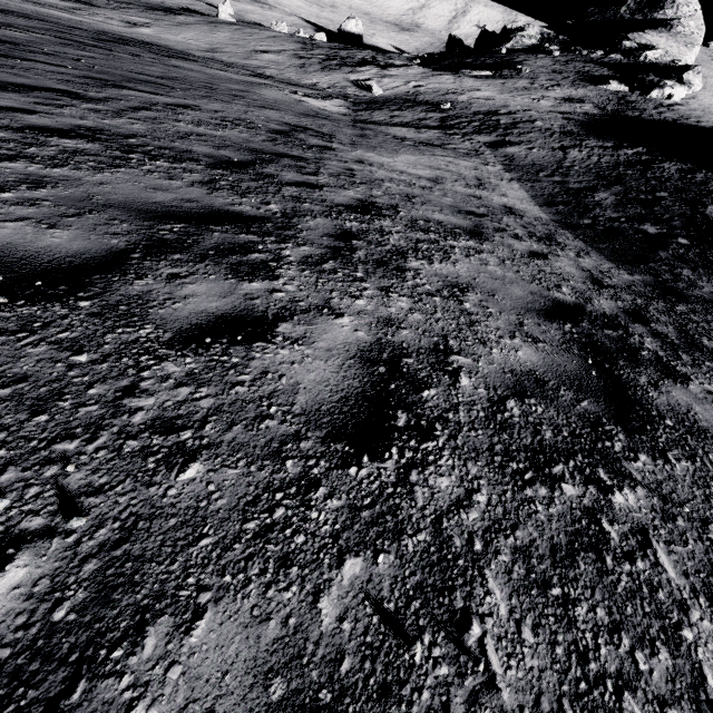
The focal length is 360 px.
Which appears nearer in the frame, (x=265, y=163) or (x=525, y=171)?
(x=265, y=163)

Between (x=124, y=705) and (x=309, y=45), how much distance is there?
3721 cm

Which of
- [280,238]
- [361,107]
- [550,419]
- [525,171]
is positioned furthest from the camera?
[361,107]

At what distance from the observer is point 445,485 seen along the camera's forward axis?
1.71 meters

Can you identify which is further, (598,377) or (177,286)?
(598,377)

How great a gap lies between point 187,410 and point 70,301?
113cm

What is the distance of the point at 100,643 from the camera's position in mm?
982

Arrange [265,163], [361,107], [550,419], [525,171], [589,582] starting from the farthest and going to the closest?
[361,107]
[525,171]
[265,163]
[550,419]
[589,582]

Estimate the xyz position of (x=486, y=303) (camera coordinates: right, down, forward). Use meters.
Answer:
(1.36, -0.55, 3.74)

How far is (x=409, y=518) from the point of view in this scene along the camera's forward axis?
151 centimetres

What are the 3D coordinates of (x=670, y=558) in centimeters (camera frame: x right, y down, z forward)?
(147, 95, 167)

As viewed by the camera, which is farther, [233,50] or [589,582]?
[233,50]

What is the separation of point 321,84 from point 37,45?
15.7 meters

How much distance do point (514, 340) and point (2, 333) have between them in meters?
3.50

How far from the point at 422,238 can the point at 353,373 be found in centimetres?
342

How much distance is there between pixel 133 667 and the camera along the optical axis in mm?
959

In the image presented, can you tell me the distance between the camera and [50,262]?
7.70 feet

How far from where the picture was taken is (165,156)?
16.2ft

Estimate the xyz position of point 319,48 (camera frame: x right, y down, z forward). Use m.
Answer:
(-2.88, -23.78, 27.52)

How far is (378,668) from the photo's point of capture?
42.5 inches

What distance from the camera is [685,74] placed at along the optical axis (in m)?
32.8

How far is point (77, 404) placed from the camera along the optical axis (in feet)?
5.10

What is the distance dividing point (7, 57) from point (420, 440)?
12.0m
